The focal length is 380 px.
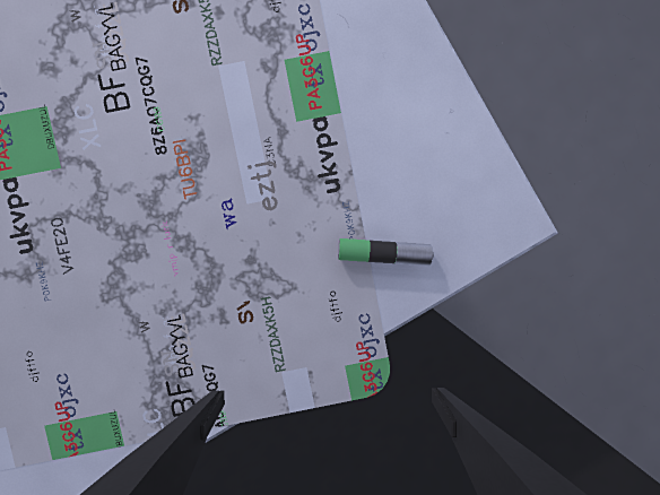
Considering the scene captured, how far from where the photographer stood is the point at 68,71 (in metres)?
0.177

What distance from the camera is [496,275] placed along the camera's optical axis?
0.833 m

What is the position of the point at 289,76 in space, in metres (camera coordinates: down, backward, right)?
(-0.083, -0.180, -0.019)

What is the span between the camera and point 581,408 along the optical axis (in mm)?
857

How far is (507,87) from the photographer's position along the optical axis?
806 mm

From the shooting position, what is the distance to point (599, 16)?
31.52 inches

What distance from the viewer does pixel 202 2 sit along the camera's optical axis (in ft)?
0.579

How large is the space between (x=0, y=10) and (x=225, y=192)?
135 mm

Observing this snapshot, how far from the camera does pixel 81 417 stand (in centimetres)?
18.8

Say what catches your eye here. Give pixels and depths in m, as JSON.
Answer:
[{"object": "battery", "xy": [384, 252], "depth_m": 0.176}]

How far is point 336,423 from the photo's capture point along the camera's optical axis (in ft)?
1.935

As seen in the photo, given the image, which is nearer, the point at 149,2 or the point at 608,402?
the point at 149,2

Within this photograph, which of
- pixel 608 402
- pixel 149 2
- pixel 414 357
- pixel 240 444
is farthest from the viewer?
pixel 608 402

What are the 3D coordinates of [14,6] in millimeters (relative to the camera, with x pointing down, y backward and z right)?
(-114, -175, -149)

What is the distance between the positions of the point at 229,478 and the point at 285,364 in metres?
0.547

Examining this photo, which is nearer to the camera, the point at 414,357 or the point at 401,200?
the point at 401,200

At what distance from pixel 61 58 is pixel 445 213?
0.653ft

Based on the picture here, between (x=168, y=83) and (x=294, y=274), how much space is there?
11.0cm
